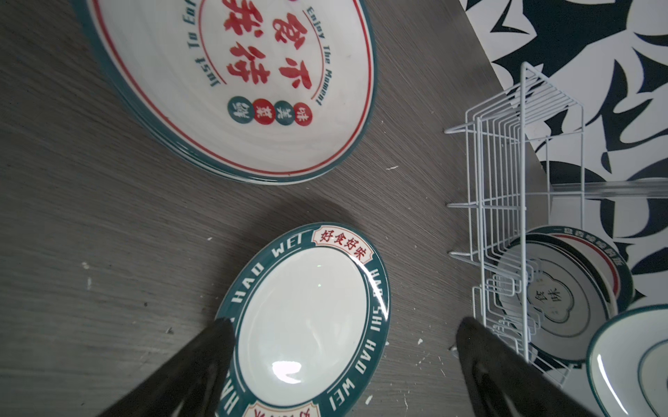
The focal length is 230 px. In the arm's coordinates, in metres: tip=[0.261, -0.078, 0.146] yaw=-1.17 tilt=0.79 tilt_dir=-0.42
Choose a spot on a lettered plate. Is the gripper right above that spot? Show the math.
Lettered plate: at (247, 81)
Going straight down, the gripper lands at: (259, 276)
Gap right in the image ~ -0.013 m
Gap up in the image ~ 0.135 m
Image right, in the arm's axes = (cos(yaw), sin(yaw)) = (cos(-1.17), sin(-1.17)) = (0.390, -0.921)
Image up, in the arm's axes = (-sin(yaw), cos(yaw)) = (0.921, 0.390)
Move = gap right * image right + gap up * image up = -0.013 * (0.390, -0.921) + 0.135 * (0.921, 0.390) = (0.119, 0.065) m
Goal = tip + move = (0.261, -0.078) + (0.119, 0.065) = (0.380, -0.013) m
Length of the move = sqrt(0.119**2 + 0.065**2) = 0.136 m
Lined up (within 0.02 m)? 0.136 >= 0.02, so no
